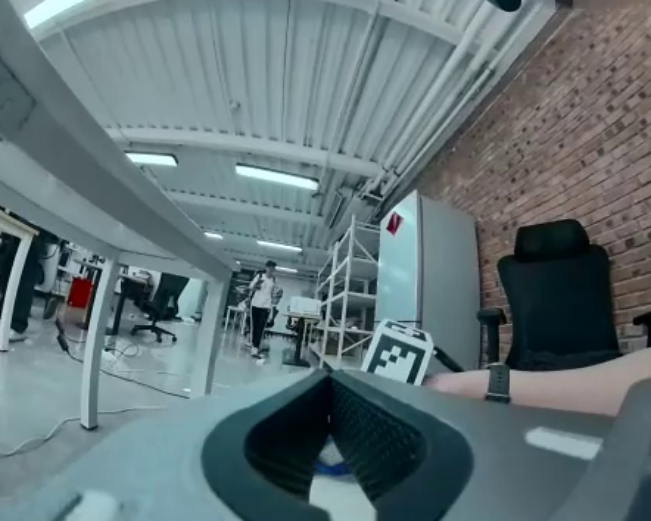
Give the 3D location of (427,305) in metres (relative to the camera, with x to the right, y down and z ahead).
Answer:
(0.563, 0.247, 1.151)

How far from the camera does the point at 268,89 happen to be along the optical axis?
2.013 m

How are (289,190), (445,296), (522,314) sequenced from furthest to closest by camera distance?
(289,190) → (445,296) → (522,314)

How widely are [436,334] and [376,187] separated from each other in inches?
89.26

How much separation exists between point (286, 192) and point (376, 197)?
1.653 metres

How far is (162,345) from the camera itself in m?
2.307

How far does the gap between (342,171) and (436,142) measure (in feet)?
4.847

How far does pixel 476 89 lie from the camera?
1.330 m

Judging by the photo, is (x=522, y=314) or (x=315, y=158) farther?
(x=315, y=158)

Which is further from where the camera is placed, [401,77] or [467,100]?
[401,77]

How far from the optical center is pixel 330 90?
199.2 cm

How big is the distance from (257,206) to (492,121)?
402.8cm

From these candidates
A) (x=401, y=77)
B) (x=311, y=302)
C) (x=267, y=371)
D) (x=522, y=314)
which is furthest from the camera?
(x=311, y=302)

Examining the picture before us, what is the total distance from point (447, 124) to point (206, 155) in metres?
3.289

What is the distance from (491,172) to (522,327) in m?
1.208

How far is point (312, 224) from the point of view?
4511mm

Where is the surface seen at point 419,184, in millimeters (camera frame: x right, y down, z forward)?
(1113, -906, 2467)

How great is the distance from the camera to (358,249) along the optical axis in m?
2.815

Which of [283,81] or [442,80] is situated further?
[283,81]

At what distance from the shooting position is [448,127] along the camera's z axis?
1.801 metres

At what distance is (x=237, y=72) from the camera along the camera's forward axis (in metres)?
1.821

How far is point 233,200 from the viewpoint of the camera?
4282mm

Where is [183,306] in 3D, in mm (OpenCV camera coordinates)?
(-3612, 1181, 5047)
